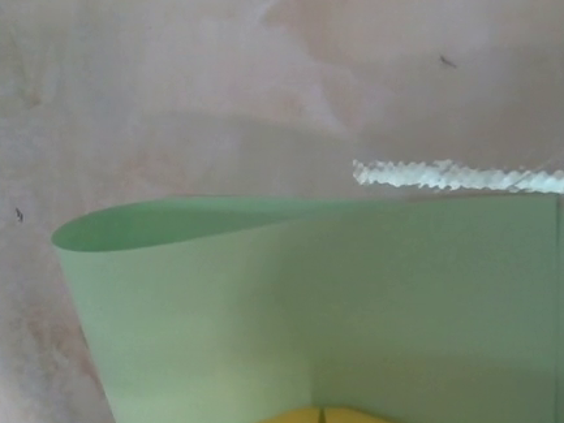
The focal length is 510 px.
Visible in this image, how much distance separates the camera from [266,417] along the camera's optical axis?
3.93 inches

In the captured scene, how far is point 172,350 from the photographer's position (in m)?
0.114

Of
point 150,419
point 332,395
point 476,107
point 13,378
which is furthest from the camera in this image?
point 13,378

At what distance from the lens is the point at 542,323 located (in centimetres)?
6.3

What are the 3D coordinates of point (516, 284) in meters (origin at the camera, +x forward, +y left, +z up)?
(0.065, -0.031, -0.010)

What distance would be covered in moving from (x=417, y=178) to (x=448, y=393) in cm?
3.2

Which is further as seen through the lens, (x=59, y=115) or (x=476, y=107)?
(x=59, y=115)

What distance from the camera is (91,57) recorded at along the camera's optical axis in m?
0.126

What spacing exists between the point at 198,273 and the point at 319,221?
3.2cm

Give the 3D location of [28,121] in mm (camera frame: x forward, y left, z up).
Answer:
(154, 73, 26)

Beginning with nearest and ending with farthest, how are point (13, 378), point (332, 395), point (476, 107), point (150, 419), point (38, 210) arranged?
1. point (476, 107)
2. point (332, 395)
3. point (150, 419)
4. point (38, 210)
5. point (13, 378)

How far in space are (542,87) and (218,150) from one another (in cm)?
6.0

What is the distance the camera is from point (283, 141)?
0.090 metres

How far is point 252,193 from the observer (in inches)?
3.79

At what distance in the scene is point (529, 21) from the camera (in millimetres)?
61

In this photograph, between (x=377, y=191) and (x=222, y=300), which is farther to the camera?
(x=222, y=300)

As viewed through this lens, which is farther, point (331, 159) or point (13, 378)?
point (13, 378)

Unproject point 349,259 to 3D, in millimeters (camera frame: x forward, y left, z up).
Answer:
(81, -11, -8)

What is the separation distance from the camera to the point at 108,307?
125mm

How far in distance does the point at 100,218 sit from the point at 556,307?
0.105 meters

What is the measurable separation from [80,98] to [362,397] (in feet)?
0.327

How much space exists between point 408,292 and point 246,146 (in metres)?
0.041

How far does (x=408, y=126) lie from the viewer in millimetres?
73
